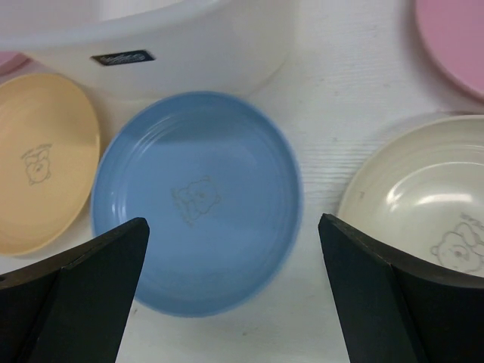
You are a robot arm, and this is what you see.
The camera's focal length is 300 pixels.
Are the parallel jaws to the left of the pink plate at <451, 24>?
yes
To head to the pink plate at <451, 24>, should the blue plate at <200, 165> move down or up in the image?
up
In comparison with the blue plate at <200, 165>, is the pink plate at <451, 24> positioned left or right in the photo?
right
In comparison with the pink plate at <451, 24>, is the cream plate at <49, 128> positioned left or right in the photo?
left
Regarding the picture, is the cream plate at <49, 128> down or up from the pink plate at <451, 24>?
down
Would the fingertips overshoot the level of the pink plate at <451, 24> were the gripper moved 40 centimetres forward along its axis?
yes
